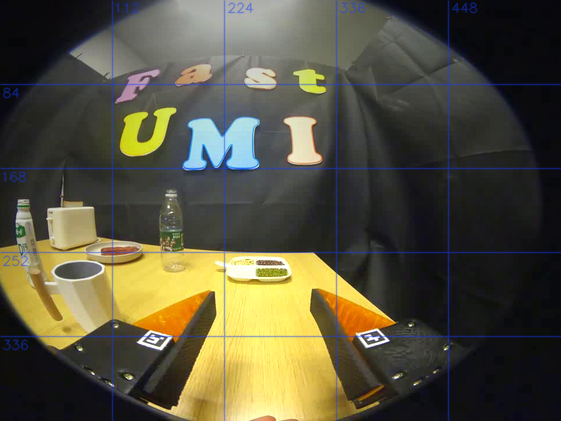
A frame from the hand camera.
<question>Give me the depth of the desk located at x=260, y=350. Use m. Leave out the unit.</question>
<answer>0.161</answer>
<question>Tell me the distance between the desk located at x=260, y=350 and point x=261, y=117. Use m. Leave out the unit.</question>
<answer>0.936</answer>
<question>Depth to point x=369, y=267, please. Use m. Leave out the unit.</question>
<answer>0.753</answer>
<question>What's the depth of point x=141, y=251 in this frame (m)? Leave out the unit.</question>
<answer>0.462</answer>
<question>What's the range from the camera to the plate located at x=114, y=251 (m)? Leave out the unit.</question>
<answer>0.407</answer>
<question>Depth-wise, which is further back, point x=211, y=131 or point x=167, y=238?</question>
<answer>point x=211, y=131</answer>
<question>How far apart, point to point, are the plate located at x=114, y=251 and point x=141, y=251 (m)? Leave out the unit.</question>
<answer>0.098</answer>
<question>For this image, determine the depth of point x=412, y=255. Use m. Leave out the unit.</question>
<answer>0.623</answer>
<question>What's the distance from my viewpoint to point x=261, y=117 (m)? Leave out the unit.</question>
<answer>0.798</answer>
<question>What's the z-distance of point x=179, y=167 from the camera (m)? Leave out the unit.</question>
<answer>0.719</answer>
